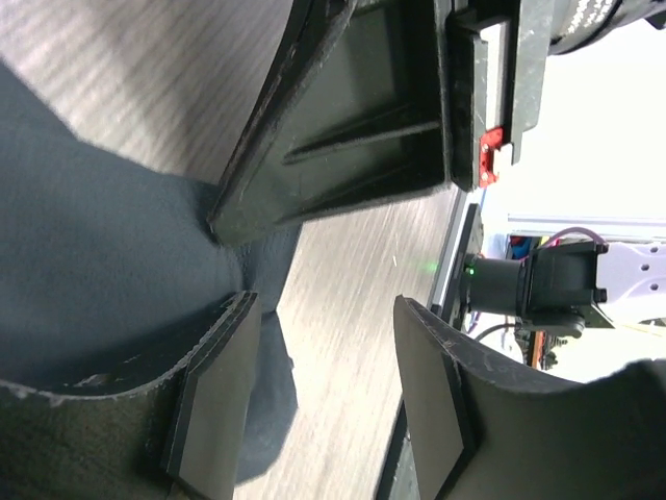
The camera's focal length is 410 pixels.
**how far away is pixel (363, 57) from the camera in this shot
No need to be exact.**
12 cm.

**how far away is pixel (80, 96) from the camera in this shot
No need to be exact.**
10 cm.

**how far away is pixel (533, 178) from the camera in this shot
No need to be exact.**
72 cm.

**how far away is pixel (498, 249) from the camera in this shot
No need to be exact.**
71 cm.

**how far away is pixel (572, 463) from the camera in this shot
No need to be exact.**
5 cm.

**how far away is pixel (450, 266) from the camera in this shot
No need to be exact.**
43 cm.

